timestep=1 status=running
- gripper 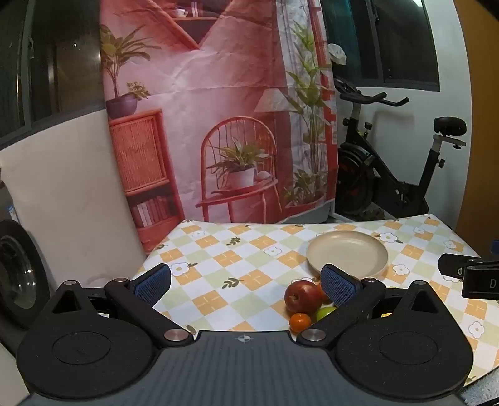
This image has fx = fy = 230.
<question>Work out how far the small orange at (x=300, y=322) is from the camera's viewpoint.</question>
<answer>About 0.342 metres.</answer>
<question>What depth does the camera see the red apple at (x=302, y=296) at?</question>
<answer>About 0.362 metres.</answer>
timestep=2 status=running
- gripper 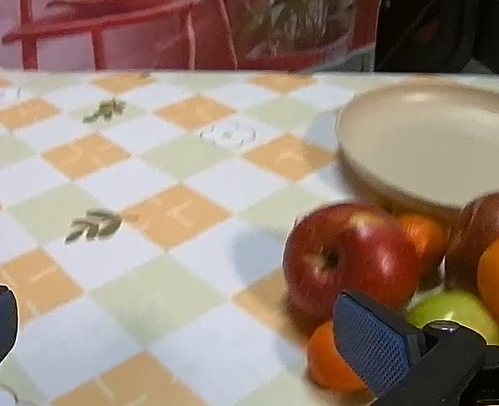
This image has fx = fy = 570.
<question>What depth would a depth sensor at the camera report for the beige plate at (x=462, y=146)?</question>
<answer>About 0.434 metres.</answer>
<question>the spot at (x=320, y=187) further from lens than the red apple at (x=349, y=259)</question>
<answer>Yes.</answer>
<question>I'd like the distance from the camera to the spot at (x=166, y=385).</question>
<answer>About 0.260 metres.</answer>
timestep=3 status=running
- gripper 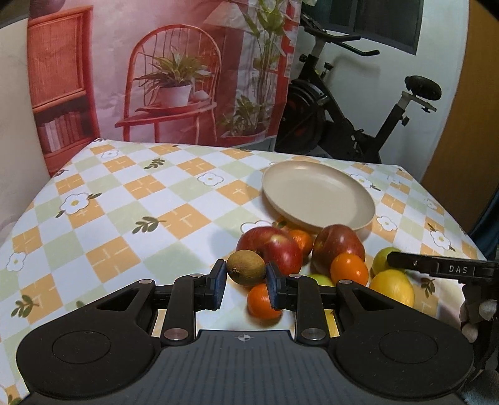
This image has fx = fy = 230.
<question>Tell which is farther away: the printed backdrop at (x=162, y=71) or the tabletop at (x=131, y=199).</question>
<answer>The printed backdrop.</answer>
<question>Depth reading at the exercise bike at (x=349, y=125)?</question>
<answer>About 0.983 metres.</answer>
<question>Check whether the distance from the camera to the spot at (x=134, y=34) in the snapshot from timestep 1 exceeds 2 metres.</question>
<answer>No.</answer>
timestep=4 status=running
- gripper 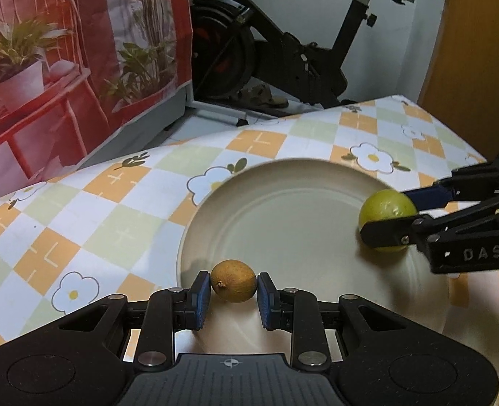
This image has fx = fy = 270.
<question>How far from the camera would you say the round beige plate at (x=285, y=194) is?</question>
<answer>About 0.232 metres.</answer>
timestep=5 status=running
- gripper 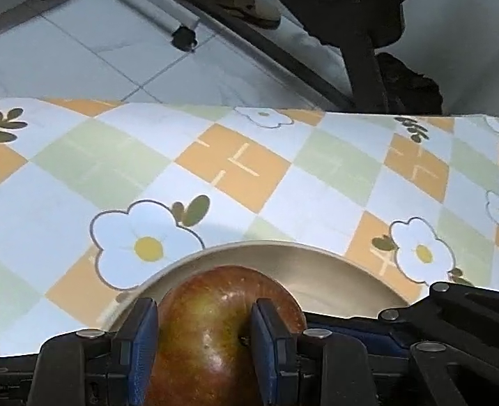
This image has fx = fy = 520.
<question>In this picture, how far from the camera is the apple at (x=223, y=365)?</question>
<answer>About 0.146 metres.</answer>
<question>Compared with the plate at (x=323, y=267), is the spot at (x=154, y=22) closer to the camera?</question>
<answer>No.</answer>
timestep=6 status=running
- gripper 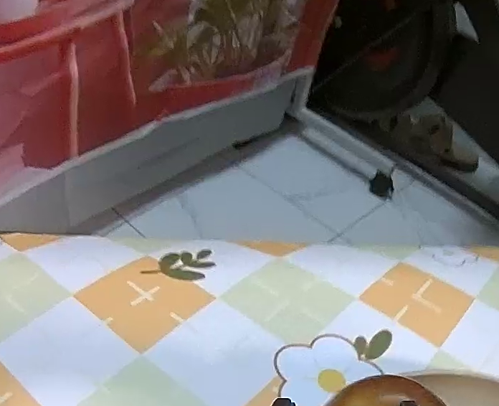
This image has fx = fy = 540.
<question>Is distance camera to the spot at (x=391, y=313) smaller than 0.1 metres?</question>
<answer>No.</answer>
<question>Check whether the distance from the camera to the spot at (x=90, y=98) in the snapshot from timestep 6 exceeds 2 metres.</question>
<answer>No.</answer>
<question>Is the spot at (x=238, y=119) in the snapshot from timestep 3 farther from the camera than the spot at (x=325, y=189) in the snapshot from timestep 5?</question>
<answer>Yes.</answer>
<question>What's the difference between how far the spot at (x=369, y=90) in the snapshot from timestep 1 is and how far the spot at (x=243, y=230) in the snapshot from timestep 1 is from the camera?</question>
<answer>About 0.670 metres.</answer>
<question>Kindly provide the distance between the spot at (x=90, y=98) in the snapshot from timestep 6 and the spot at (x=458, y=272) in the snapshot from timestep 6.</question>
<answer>About 0.630 metres.</answer>
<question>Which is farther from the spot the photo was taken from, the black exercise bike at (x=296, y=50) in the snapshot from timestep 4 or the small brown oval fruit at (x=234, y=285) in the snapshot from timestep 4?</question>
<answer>The black exercise bike.</answer>
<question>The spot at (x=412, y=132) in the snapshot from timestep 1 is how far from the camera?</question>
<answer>About 1.203 metres.</answer>
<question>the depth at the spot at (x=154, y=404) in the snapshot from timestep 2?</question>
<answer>About 0.250 metres.</answer>
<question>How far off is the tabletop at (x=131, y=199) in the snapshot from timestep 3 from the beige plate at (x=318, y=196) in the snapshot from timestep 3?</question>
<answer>About 0.307 metres.</answer>
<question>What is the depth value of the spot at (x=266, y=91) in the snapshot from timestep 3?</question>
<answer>About 1.127 metres.</answer>
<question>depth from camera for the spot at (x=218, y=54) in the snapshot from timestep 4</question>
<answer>About 1.049 metres.</answer>
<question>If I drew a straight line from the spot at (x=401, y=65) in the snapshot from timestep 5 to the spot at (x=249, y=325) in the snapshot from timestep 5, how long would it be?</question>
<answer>About 1.273 metres.</answer>
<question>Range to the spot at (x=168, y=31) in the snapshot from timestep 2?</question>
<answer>About 1.011 metres.</answer>
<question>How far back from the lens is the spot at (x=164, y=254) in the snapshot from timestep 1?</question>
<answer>About 0.612 metres.</answer>
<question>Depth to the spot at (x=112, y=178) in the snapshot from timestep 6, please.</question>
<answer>About 0.933 metres.</answer>
